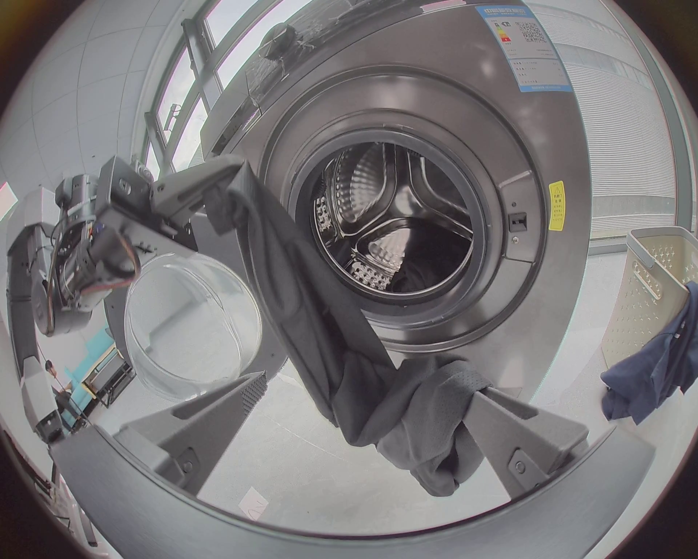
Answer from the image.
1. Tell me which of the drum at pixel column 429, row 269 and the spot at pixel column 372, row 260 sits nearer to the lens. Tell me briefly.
Closer: the drum at pixel column 429, row 269
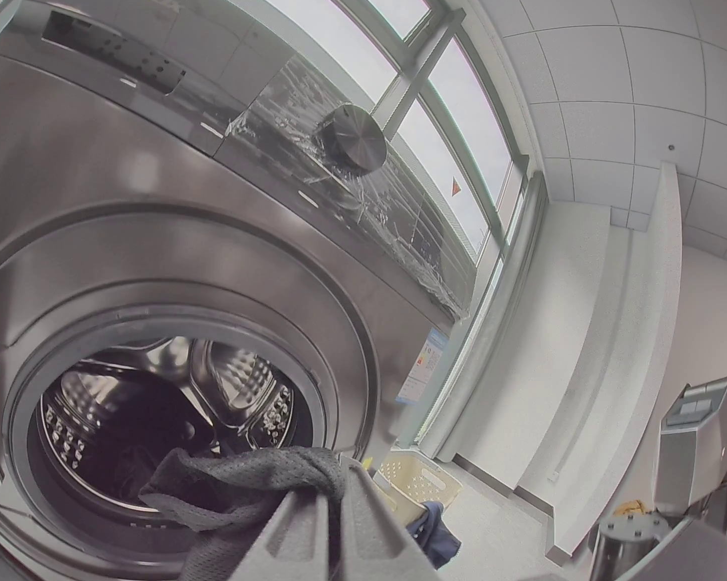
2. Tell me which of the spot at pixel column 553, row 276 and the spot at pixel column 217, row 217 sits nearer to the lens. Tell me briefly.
Closer: the spot at pixel column 217, row 217
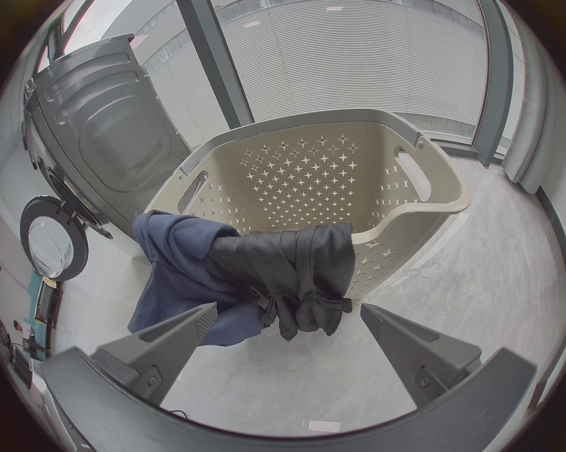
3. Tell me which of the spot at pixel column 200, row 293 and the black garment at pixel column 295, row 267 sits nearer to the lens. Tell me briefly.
Closer: the black garment at pixel column 295, row 267
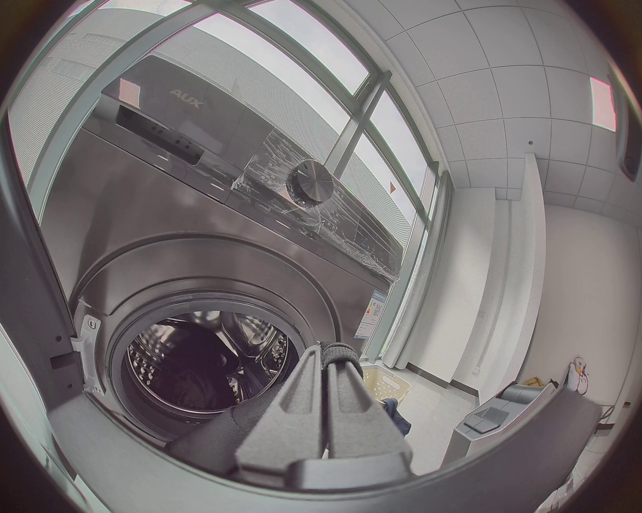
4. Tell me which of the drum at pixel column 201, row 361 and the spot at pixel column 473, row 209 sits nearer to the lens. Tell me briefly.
Closer: the drum at pixel column 201, row 361
